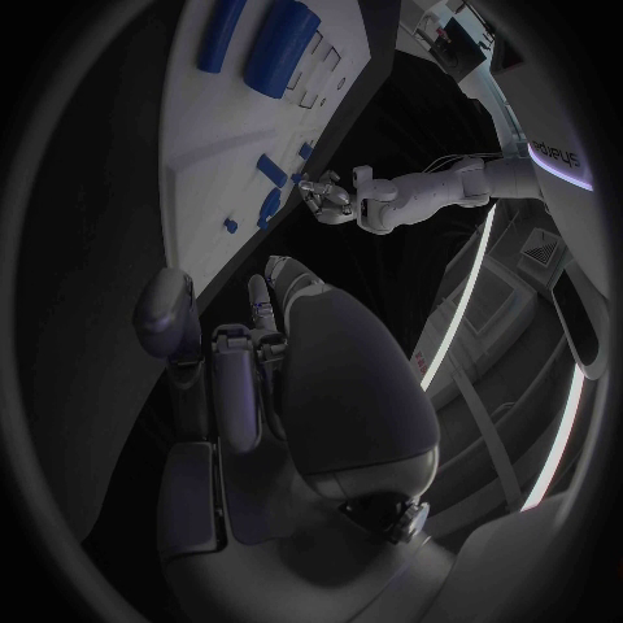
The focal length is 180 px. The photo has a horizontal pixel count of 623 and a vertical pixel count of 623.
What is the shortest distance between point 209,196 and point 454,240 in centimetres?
174.5

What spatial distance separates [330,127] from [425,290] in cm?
121.8

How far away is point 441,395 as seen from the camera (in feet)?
9.04

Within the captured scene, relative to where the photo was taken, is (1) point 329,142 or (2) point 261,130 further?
(1) point 329,142

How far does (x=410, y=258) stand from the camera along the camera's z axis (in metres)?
1.03

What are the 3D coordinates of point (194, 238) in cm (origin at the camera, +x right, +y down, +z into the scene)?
(-10.7, -5.5, 13.9)

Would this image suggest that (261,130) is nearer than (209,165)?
No

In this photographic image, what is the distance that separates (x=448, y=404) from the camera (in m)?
2.74

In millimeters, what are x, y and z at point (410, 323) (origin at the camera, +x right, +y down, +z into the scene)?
(812, 79, 1234)

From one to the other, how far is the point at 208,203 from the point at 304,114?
0.604 ft

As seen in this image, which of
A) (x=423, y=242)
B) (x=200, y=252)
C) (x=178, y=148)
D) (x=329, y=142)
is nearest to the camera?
(x=178, y=148)

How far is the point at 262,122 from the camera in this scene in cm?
13.7

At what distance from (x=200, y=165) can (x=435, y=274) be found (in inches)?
61.28

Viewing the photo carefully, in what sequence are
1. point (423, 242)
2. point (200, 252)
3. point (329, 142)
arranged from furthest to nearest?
point (423, 242)
point (329, 142)
point (200, 252)

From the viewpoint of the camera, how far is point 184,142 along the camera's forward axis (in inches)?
3.00

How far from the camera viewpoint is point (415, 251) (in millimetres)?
1030

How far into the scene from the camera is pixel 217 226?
17.7 cm

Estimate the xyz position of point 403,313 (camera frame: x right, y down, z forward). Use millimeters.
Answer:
(693, 13, 1159)

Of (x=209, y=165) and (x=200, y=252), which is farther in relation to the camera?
(x=200, y=252)

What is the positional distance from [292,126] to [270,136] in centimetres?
6.8

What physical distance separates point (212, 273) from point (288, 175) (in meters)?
0.22

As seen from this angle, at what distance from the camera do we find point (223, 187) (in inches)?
5.47

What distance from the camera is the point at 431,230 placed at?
102.0 centimetres
